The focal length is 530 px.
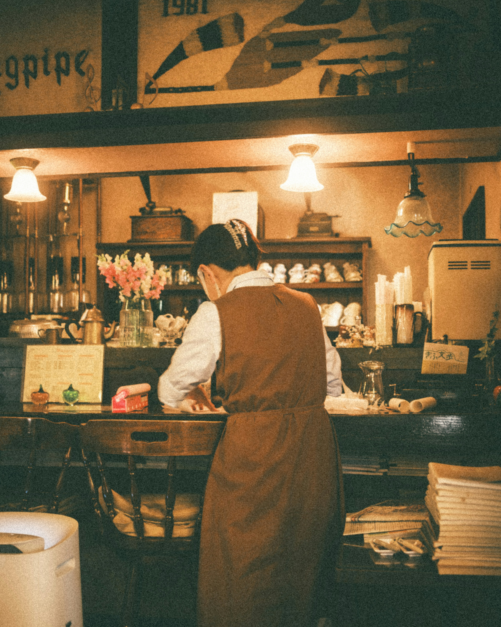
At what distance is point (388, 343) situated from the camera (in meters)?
2.70

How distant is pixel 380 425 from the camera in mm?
1993

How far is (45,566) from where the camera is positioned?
1.23 metres

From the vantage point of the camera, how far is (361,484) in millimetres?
2438

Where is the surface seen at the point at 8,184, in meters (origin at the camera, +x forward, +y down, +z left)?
(5.42, -1.33, 2.49)

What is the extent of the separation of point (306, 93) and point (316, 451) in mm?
2794

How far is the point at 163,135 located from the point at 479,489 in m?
2.22

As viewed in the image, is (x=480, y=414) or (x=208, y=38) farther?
(x=208, y=38)

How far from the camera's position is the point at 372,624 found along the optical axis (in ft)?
6.67

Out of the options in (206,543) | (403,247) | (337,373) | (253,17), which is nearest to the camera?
(206,543)

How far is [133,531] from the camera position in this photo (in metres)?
1.71

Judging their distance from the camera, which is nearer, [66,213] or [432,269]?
[432,269]

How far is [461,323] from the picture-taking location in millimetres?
2631

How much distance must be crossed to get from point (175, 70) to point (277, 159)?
4.07ft

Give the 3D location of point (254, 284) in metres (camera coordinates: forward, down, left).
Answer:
(1.64, -0.09, -0.01)

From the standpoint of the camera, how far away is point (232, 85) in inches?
146

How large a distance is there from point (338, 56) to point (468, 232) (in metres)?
1.76

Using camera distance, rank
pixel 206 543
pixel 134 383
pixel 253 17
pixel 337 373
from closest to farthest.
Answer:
pixel 206 543 → pixel 337 373 → pixel 134 383 → pixel 253 17

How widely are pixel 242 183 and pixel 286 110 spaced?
248 cm

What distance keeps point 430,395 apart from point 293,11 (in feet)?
9.44

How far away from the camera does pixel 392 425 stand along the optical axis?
2.00 m

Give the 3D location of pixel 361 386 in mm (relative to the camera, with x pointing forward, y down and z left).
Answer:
(2535, 350, -538)

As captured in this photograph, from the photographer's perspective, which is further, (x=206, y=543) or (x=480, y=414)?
(x=480, y=414)
